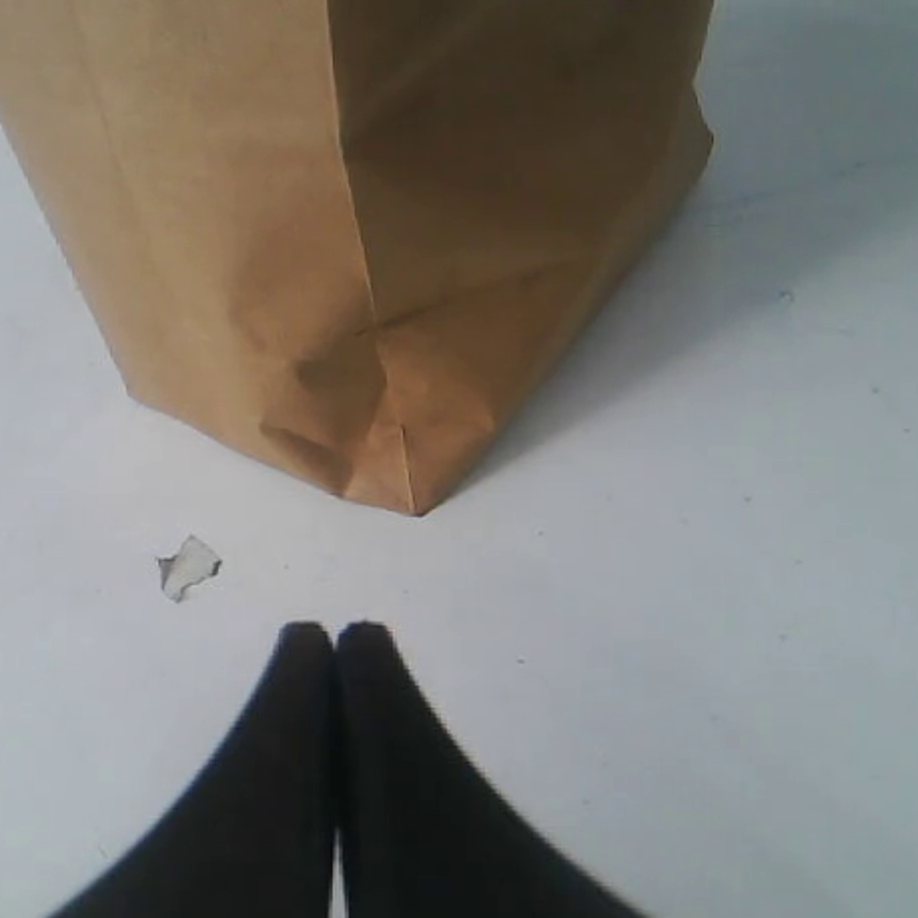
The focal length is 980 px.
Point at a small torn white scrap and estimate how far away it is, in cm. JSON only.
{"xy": [195, 562], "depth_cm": 32.2}
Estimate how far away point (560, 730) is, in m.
0.251
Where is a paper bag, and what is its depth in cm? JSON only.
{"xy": [343, 215], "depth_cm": 22.7}
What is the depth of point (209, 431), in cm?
35.2
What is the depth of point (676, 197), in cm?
38.1
